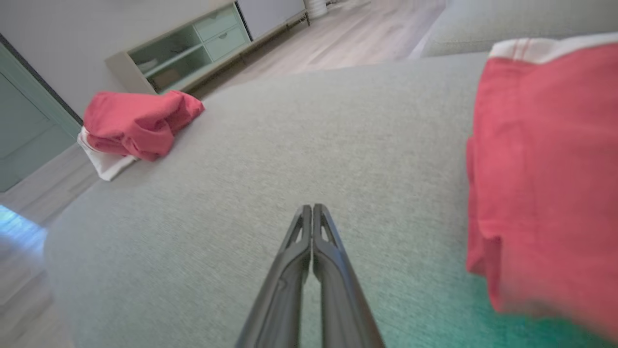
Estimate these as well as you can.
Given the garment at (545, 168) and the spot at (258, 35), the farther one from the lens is the spot at (258, 35).
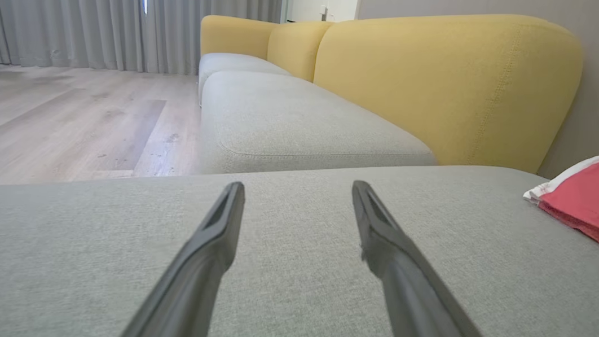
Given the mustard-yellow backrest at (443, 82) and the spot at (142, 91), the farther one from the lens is the spot at (142, 91).
